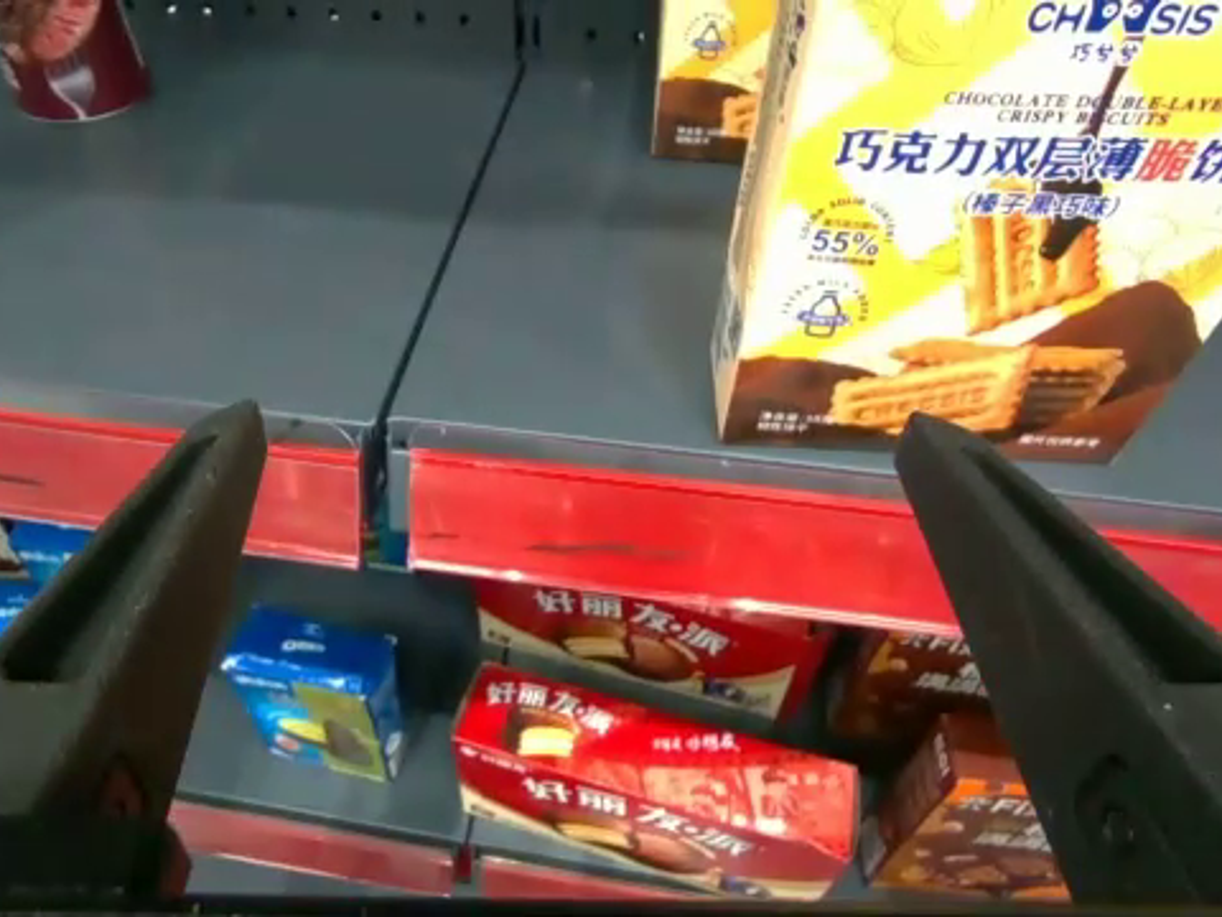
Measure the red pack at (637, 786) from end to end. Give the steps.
Physical size: about 23.9 cm
Edges: (456, 735), (848, 846)
Apparent size = sqrt((848 - 456)^2 + (846 - 735)^2) = 407 px
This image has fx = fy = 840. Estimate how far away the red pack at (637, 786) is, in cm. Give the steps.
Distance = focal length * physical size / apparent size = 840 * 23.9 / 407 = 49.3 cm
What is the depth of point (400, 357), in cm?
29.0
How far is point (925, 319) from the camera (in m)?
0.220
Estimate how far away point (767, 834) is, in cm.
48.5
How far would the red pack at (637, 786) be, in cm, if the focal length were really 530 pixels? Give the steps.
Distance = focal length * physical size / apparent size = 530 * 23.9 / 407 = 31.1 cm
